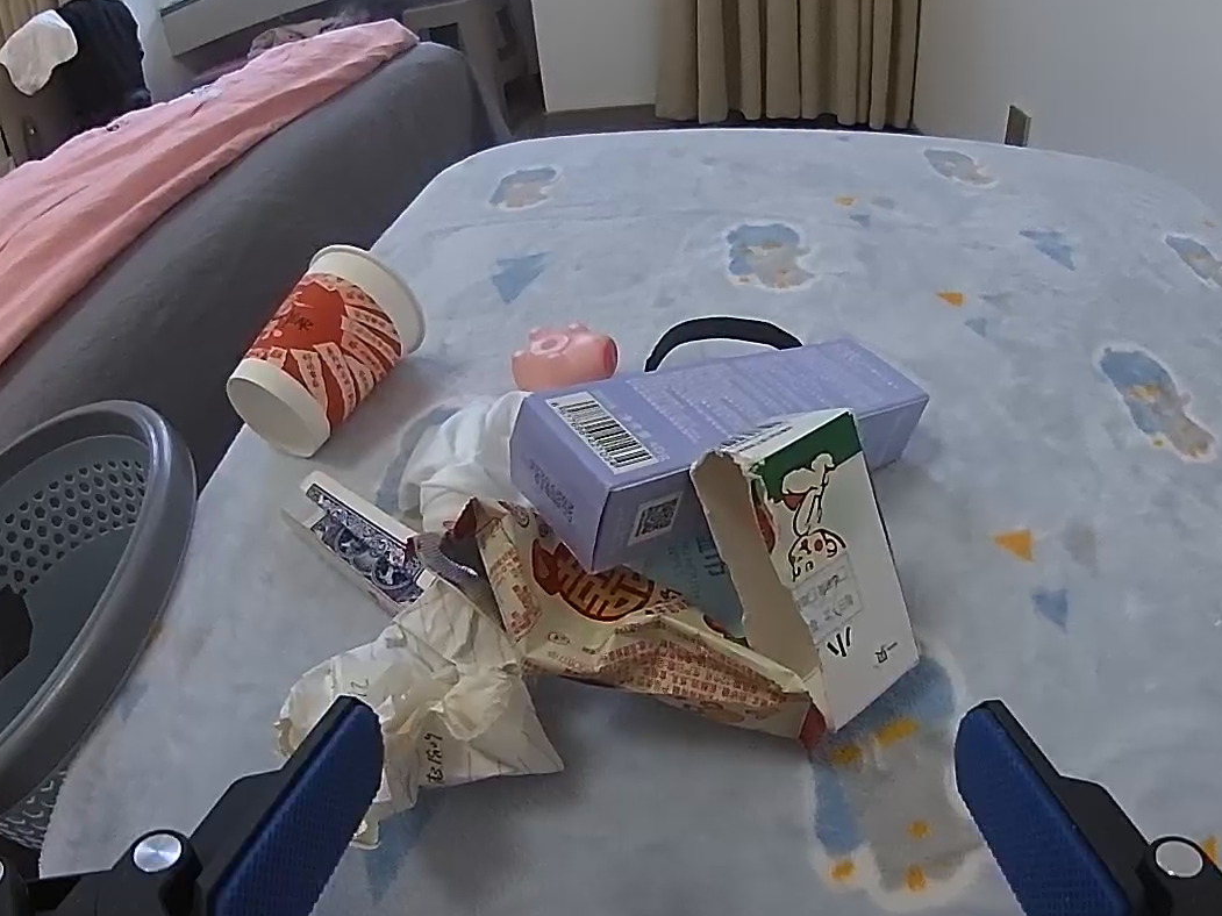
[request] I'm curious how wide the torn milk carton is. I need it in centimetres. Roughly is fine.
[reply] 4
[request] Work out whether the paper cup or the blanket-covered table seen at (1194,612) is the more distant one.
[reply] paper cup
[request] Give me the range from the camera to the torn milk carton. I need it in centimetres. Roughly is fine.
[reply] 18
